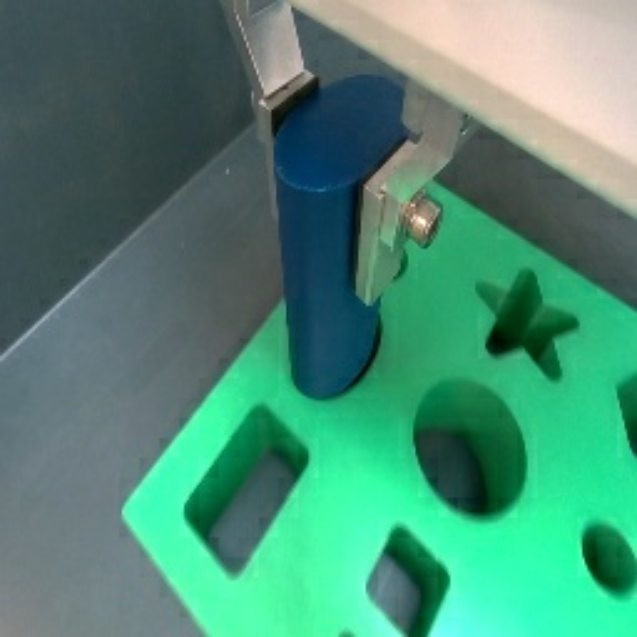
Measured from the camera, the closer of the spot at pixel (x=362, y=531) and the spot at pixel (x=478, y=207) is the spot at pixel (x=362, y=531).
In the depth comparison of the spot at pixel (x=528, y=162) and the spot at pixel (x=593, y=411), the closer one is the spot at pixel (x=593, y=411).
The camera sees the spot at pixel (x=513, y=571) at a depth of 15.9 cm.
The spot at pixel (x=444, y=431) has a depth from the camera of 23.6 cm.
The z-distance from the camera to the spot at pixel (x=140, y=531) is 16.6 cm.
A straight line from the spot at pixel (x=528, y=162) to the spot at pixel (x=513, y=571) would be 20.5 cm long.
